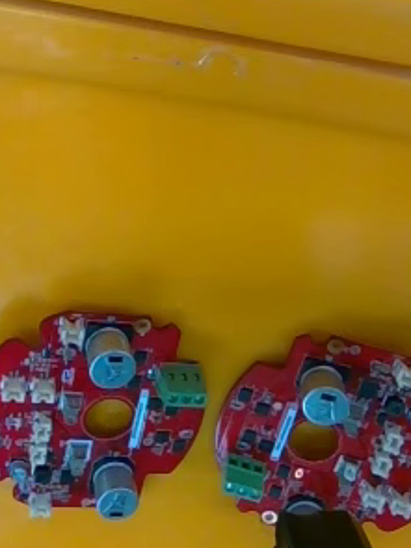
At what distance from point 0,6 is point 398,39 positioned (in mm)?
92

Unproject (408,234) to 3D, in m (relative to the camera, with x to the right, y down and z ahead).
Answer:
(0.071, -0.015, 0.269)

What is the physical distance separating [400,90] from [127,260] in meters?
0.119

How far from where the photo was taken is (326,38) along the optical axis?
0.168 meters

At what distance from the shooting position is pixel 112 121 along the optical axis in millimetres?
236

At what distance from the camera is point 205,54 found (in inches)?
6.55

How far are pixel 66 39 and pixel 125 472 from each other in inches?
7.06

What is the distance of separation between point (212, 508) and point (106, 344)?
105 millimetres

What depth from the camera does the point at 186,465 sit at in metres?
0.309

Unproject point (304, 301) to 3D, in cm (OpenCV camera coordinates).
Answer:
(3.5, 1.0, 27.7)

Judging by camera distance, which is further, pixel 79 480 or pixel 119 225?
pixel 79 480

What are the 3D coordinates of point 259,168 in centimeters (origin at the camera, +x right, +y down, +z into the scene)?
(1.8, -3.6, 25.0)

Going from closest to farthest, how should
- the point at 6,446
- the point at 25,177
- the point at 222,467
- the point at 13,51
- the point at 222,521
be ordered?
the point at 13,51 < the point at 25,177 < the point at 6,446 < the point at 222,467 < the point at 222,521

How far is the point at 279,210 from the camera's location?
258 mm

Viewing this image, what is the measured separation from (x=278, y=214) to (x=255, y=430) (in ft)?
0.293

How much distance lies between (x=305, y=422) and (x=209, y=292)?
0.068 m

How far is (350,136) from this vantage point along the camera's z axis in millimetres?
248

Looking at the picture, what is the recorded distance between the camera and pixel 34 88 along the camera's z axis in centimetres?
22.7

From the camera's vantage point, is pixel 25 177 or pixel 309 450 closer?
pixel 25 177

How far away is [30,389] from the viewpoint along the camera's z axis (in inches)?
10.43

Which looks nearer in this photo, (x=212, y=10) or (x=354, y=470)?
(x=212, y=10)

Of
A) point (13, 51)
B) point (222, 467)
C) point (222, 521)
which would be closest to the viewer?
point (13, 51)

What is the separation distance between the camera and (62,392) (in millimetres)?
268
